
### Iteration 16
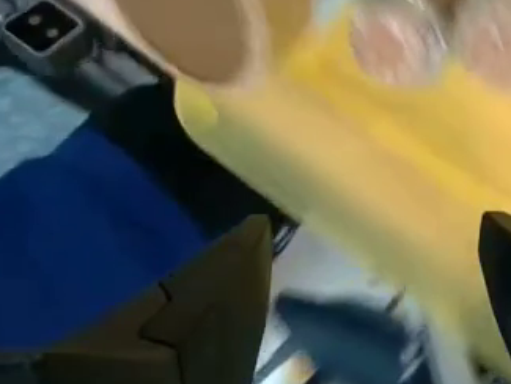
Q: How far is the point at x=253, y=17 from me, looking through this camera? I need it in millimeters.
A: Approximately 119mm.
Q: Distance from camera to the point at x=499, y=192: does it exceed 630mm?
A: No.

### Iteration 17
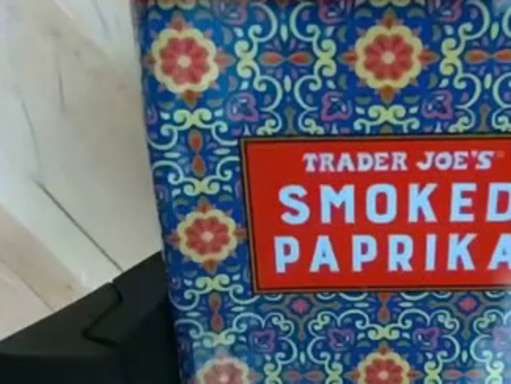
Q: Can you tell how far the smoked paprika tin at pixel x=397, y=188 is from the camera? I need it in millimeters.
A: Approximately 60mm.
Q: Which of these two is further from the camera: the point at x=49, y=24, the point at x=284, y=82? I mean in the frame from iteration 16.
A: The point at x=49, y=24.
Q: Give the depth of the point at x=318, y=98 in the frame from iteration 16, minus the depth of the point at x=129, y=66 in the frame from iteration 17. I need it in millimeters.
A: 188mm.
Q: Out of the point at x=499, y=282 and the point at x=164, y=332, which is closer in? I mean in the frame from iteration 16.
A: The point at x=164, y=332.
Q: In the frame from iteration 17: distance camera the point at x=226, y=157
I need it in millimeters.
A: Approximately 63mm.
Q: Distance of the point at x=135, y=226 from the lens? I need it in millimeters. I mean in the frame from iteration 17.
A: Approximately 126mm.
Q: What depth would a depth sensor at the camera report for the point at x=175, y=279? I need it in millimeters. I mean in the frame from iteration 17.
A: Approximately 71mm.
